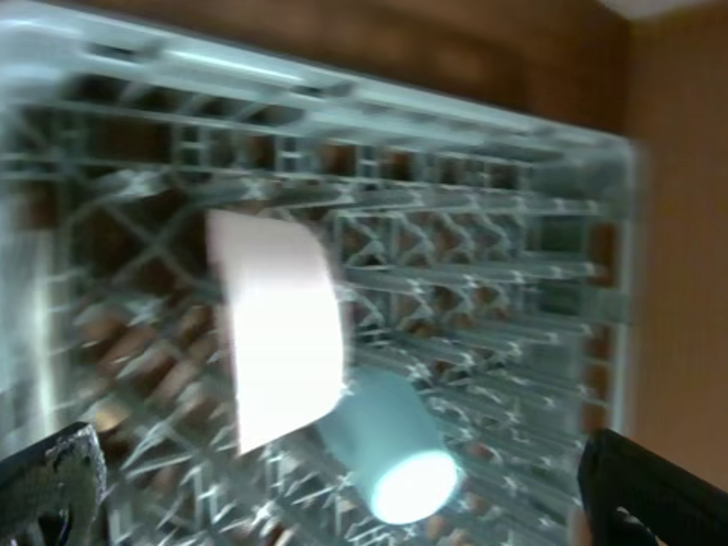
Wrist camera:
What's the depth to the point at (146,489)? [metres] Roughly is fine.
0.28 m
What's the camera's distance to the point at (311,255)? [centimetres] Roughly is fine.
21 cm
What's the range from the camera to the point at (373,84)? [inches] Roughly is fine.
10 in
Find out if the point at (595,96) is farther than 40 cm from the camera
yes
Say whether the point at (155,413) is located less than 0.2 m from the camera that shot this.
no
